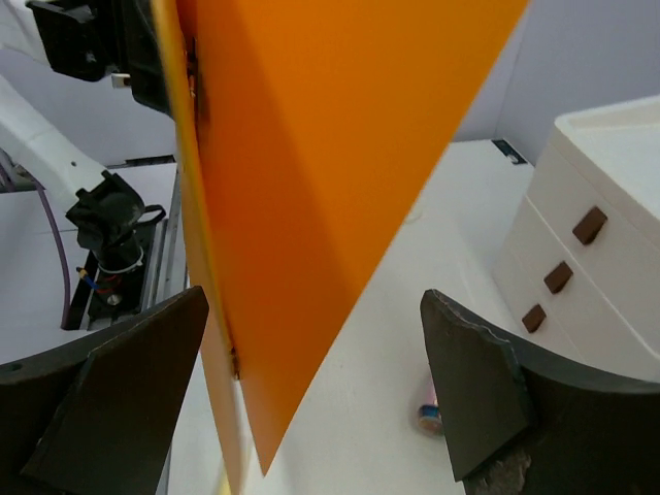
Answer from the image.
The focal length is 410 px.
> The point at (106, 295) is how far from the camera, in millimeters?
573 mm
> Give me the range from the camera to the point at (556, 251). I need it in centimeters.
46.0 cm
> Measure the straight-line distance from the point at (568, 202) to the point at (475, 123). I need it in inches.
22.3 in
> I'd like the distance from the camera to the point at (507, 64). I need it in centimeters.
85.3 cm
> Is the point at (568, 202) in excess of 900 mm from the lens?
nope
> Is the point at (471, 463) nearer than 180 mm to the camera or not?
yep
